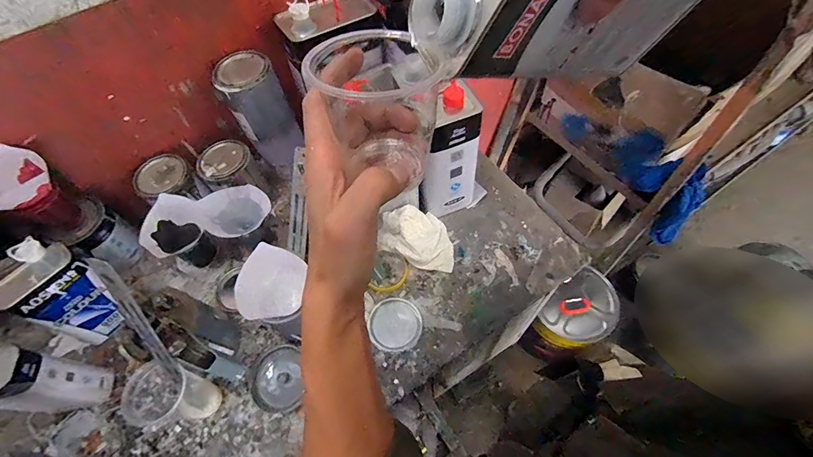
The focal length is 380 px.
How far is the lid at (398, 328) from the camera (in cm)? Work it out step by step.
Opposite edges: (367, 325), (423, 325)
True size ≈ 10.0 cm
Size in pixels = 423 - 367 = 56 px
Distance from the camera = focal length * true size / size in pixels = 380 * 10.0 / 56 = 67.9 cm
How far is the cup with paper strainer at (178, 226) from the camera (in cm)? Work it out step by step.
Opposite edges: (140, 231), (217, 250)
True size ≈ 15.6 cm
Size in pixels = sqrt((217 - 140)^2 + (250 - 231)^2) = 79 px
Distance from the camera = focal length * true size / size in pixels = 380 * 15.6 / 79 = 75.0 cm
